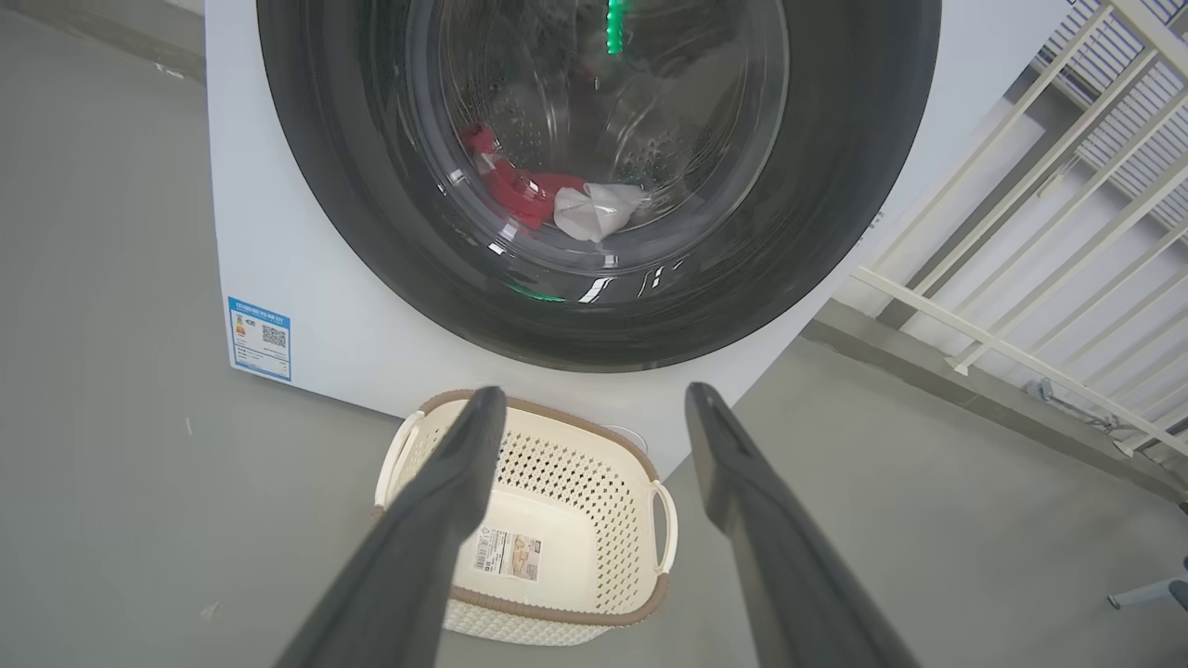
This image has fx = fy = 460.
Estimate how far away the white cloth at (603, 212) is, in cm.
52.6
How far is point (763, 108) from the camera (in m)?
0.378
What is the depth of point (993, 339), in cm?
159.6
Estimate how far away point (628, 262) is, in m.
0.475
